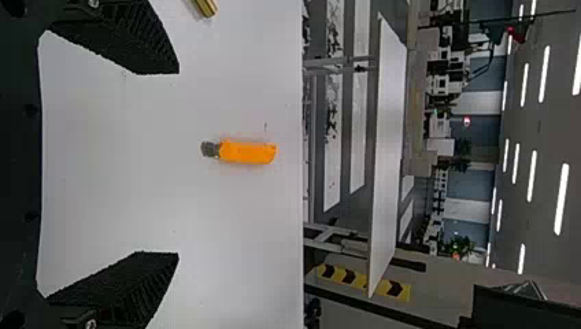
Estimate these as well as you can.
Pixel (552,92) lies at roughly five hundred eighty-one centimetres from the camera.
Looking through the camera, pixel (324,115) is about two hundred fifty-three centimetres away.
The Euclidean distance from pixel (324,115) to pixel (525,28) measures four hundred eighty centimetres.
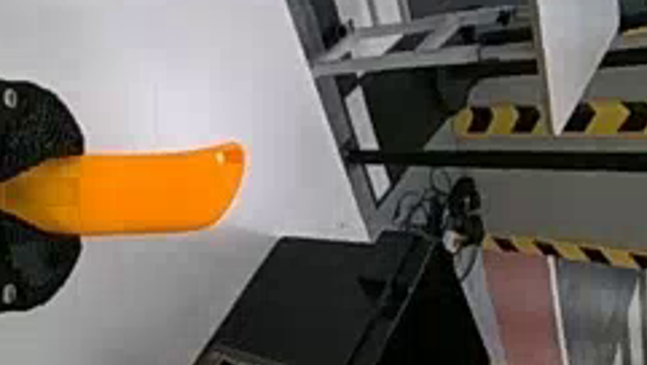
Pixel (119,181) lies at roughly nineteen centimetres from the camera.
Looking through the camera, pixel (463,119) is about two hundred fifty-five centimetres away.
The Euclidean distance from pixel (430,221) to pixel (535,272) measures one hundred fifty-four centimetres.
